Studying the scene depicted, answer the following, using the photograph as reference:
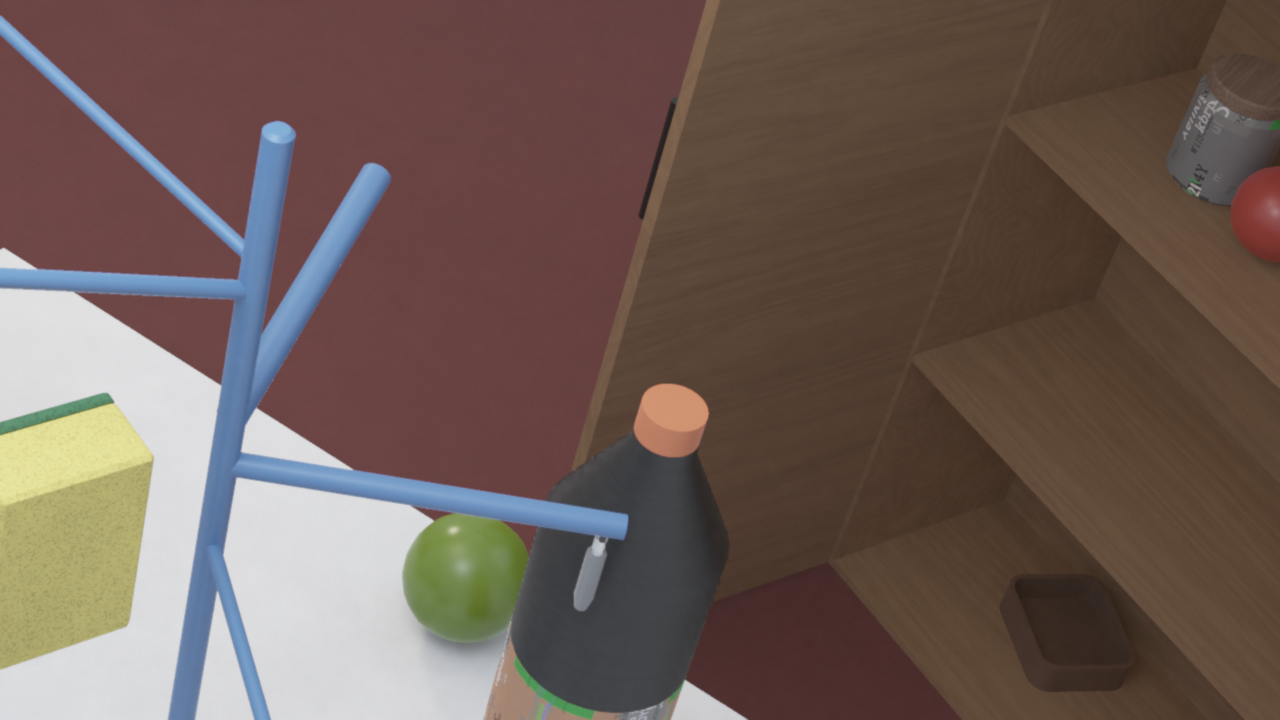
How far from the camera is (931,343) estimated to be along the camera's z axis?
96.58 inches

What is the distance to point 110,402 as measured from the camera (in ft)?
3.404

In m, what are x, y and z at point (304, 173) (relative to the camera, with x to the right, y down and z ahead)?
(-0.368, -0.204, 2.907)

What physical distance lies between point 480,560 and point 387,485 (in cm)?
29.7

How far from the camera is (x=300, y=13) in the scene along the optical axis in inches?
123.01

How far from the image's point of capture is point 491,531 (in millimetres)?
1423

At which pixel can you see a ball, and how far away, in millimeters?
(464, 577), 1407 millimeters

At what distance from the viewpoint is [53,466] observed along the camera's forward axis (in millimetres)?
1004

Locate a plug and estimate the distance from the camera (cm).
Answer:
[590,574], 115.4 cm

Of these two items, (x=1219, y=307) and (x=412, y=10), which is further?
(x=412, y=10)

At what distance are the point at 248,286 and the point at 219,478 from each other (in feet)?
0.353

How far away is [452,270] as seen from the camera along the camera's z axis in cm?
284.2

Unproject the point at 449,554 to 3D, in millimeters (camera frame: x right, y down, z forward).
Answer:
(-101, 103, 1411)

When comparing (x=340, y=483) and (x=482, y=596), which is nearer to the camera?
(x=340, y=483)

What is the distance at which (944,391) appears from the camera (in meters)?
2.427

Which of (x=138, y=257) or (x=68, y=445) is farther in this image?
(x=138, y=257)

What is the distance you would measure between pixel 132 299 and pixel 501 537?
1358mm

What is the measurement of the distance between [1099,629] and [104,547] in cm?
174.4

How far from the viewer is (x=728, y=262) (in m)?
2.189
